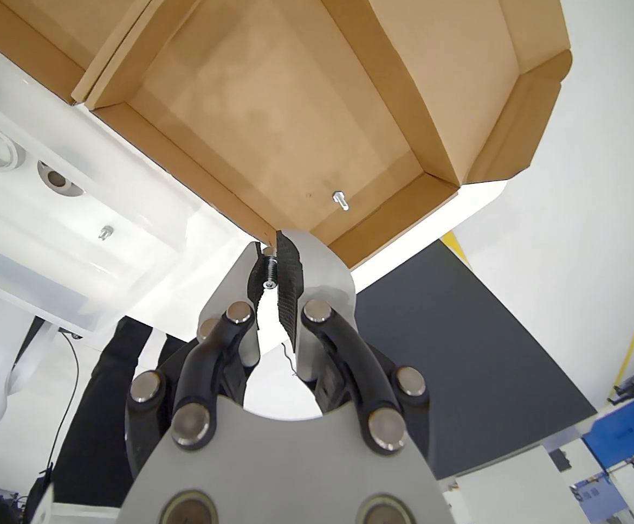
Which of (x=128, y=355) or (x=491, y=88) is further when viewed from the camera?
(x=128, y=355)

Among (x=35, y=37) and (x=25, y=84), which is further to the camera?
(x=25, y=84)

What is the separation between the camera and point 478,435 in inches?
28.72

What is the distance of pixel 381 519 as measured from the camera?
0.05 metres

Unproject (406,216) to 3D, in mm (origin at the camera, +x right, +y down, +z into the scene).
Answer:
(108, -57, 335)

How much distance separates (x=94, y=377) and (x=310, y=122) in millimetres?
1186

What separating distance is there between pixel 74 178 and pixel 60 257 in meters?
0.22

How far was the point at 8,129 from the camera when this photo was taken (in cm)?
15.3

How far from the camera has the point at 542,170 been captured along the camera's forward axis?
125.4cm

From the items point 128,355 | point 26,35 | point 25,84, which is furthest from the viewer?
point 128,355

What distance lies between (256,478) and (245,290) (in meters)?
0.06

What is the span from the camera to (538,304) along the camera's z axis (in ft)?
6.46

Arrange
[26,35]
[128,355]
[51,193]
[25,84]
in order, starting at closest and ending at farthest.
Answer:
[26,35] < [25,84] < [51,193] < [128,355]

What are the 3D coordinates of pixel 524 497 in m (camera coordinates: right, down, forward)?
(0.531, 0.598, 0.664)

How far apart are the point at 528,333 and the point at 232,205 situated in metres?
0.92

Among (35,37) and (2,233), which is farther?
(2,233)

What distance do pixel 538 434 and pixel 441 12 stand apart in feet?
2.98

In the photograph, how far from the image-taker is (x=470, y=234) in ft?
4.62

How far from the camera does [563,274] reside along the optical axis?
1815 millimetres

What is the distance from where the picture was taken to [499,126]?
1.037ft

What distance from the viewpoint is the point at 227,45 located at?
0.22 meters

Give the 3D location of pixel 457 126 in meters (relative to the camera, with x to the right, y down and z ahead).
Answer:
(0.145, -0.141, 0.272)

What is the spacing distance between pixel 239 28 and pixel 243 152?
4.53 inches
